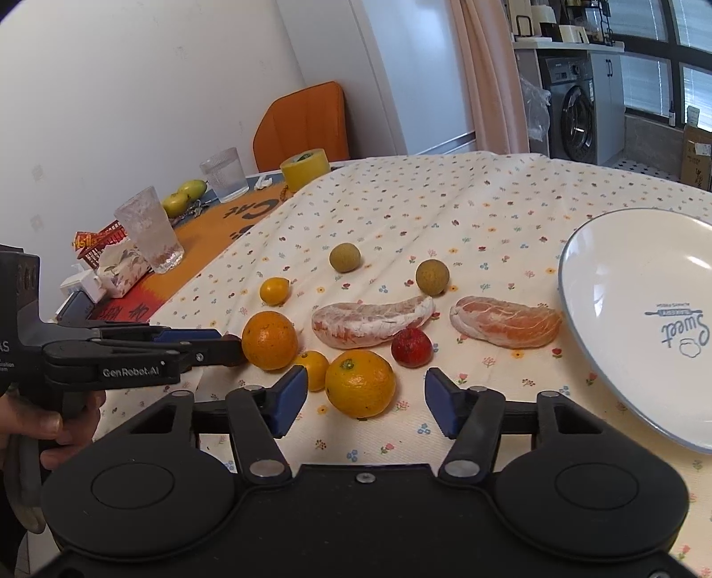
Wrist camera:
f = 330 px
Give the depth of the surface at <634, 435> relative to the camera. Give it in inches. 4.6 inches
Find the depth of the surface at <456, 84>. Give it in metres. 0.924 metres
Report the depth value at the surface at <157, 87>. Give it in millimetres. 863 millimetres
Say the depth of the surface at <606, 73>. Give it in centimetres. 131.9 centimetres
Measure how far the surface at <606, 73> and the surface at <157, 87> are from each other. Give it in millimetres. 2428 millimetres
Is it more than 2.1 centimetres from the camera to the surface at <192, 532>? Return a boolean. true
